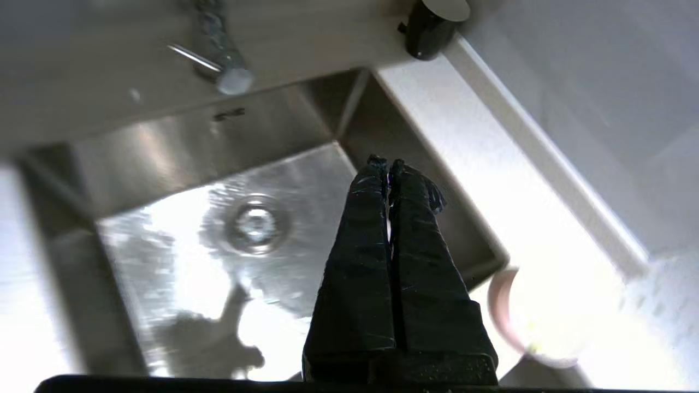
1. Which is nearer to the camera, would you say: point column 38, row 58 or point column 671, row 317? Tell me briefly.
The closer one is point column 38, row 58.
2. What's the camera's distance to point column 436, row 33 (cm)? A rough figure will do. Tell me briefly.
Its depth is about 60 centimetres.
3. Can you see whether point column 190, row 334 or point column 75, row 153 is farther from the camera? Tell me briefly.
Point column 190, row 334 is further away.
